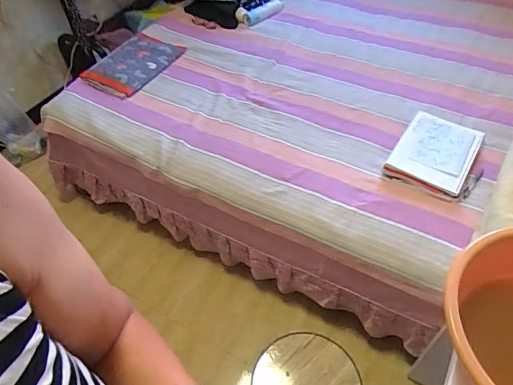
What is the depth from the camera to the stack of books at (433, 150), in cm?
123.7
